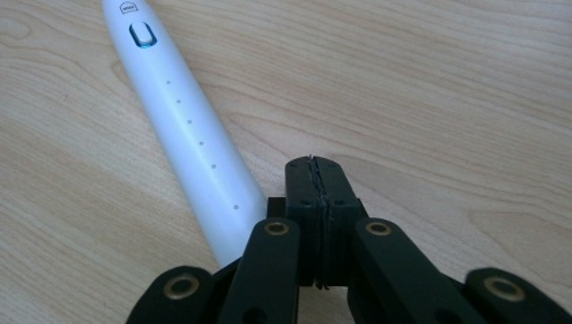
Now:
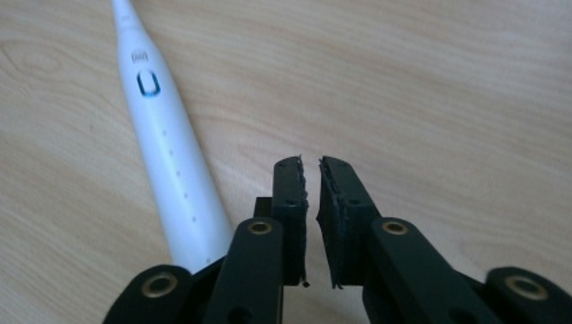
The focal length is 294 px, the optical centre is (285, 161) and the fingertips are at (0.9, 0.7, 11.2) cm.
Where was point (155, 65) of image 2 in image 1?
[148, 18]
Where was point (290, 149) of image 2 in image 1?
[283, 115]
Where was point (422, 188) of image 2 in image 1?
[427, 154]
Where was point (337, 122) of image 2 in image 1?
[334, 85]
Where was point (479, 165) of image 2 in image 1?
[488, 128]
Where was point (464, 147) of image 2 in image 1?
[472, 110]
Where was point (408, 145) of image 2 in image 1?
[410, 108]
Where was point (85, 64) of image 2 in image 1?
[59, 29]
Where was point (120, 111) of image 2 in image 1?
[98, 79]
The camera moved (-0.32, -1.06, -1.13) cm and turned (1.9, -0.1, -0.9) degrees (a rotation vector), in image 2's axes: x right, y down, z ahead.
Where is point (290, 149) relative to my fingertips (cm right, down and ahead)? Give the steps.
Same point in image 1: (283, 115)
Lens distortion: small
Corrected for the turn = (283, 115) rotated by (-1.9, 0.1, 0.9) degrees = (284, 125)
Parallax in y = 125 - 149 = -24 px
Pixels from centre = 125 - 161 = -36 px
Depth = (focal length × move down - pixels from centre × move ahead) / parallax = (294 × (-1.06) - (-36) × (-1.13)) / (-24) = (-311.64 - 40.68) / (-24) = -352.32 / (-24) = 14.7 cm
Right of the camera = (x - centre x) × depth / focal length = (290 - 285) × 14.7 / 294 = 0.2 cm
Down from the camera = (y - centre y) × depth / focal length = (149 - 161) × 14.7 / 294 = -0.6 cm
From the fingertips = (right, down, depth) - fingertips = (0.2, -0.6, 14.7) - (0.9, 0.7, 11.2) = (-0.7, -1.3, 3.5) cm
Between the fingers? no
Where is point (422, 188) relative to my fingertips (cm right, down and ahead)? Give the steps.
Same point in image 1: (427, 154)
Lens distortion: small
Corrected for the turn = (427, 154) rotated by (-1.9, 0.1, 0.9) degrees = (428, 166)
Parallax in y = 166 - 188 = -22 px
Pixels from centre = 166 - 161 = 5 px
Depth = (focal length × move down - pixels from centre × move ahead) / parallax = (294 × (-1.06) - 5 × (-1.13)) / (-22) = (-311.64 - (-5.65)) / (-22) = -305.99 / (-22) = 13.9 cm
Right of the camera = (x - centre x) × depth / focal length = (422 - 285) × 13.9 / 294 = 6.5 cm
Down from the camera = (y - centre y) × depth / focal length = (188 - 161) × 13.9 / 294 = 1.3 cm
From the fingertips = (right, down, depth) - fingertips = (6.5, 1.3, 13.9) - (0.9, 0.7, 11.2) = (5.6, 0.6, 2.7) cm
Between the fingers? no
